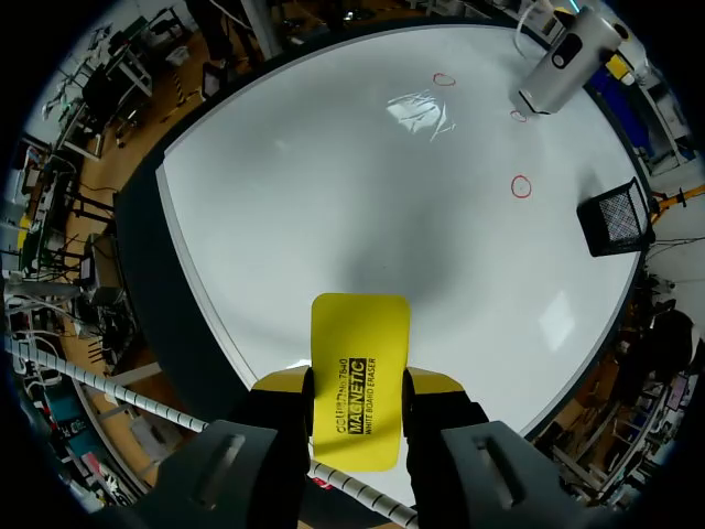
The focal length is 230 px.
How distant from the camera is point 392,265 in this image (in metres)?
0.197

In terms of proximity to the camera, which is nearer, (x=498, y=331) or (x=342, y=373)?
(x=342, y=373)

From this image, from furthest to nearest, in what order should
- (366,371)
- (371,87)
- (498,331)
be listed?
(371,87) → (498,331) → (366,371)

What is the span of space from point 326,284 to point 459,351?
136mm

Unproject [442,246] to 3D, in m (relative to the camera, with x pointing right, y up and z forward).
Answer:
(0.075, 0.021, 0.197)

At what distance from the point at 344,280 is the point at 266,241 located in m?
0.081

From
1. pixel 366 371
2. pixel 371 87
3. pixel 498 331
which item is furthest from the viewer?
pixel 371 87

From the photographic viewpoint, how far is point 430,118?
0.207 m

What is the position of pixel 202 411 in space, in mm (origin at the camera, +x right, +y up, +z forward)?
(-185, -168, 190)

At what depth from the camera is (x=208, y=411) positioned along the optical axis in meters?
0.190

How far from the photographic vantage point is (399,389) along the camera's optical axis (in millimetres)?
99

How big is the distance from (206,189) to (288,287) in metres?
0.150

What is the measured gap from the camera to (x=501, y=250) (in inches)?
7.72

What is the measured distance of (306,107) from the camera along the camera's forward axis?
0.211 meters

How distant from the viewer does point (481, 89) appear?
21.0 centimetres

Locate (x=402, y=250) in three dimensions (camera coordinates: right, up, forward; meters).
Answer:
(0.038, 0.016, 0.198)

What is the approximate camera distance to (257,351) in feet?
0.638

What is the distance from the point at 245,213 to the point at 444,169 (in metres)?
0.200

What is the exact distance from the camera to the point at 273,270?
19.9 centimetres

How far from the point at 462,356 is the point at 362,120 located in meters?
0.255

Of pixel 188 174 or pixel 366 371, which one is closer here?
pixel 366 371

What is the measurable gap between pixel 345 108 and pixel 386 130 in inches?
2.14

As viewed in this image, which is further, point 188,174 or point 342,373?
point 188,174
